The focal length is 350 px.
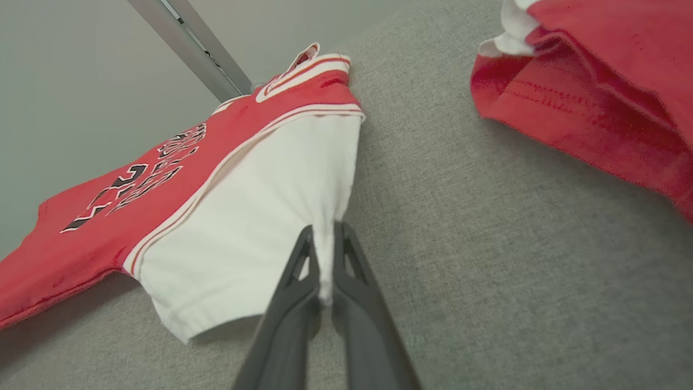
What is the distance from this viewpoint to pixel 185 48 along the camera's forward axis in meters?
0.580

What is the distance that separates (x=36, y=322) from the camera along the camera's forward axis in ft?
0.828

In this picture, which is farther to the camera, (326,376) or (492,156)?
(492,156)

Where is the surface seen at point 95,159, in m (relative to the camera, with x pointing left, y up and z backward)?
(0.531, 0.077, -0.698)

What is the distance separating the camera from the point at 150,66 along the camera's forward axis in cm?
58.7

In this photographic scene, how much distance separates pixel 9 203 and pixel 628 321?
3.612 feet

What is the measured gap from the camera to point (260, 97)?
0.853ft

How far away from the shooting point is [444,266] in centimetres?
13.9

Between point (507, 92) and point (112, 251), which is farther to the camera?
point (112, 251)

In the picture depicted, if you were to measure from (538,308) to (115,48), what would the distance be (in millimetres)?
687

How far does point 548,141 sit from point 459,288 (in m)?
0.059

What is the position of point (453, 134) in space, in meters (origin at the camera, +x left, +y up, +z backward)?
(-0.052, 0.030, -0.178)

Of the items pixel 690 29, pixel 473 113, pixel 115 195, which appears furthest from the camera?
pixel 115 195

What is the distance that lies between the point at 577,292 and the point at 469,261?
1.35 inches

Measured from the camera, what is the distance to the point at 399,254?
0.493 feet

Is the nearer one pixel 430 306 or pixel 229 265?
pixel 430 306

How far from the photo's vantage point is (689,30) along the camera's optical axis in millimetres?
100

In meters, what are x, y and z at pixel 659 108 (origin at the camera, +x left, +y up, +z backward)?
(-0.080, 0.022, -0.095)

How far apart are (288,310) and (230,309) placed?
3.44 inches

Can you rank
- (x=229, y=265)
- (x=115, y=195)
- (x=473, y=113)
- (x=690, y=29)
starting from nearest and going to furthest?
(x=690, y=29)
(x=229, y=265)
(x=473, y=113)
(x=115, y=195)

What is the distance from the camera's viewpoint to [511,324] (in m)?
0.118

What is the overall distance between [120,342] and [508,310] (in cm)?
20.4

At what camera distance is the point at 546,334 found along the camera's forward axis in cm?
11.3
